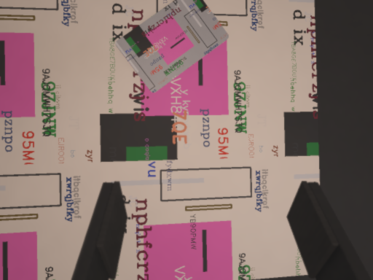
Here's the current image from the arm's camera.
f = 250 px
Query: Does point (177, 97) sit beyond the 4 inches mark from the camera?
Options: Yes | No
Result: Yes
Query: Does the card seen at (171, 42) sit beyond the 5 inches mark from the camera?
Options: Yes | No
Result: Yes
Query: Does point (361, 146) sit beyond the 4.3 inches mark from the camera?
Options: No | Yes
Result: Yes
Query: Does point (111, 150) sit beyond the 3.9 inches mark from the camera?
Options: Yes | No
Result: Yes
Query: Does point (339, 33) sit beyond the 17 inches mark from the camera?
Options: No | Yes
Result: No
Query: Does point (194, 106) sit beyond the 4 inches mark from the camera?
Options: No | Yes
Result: Yes
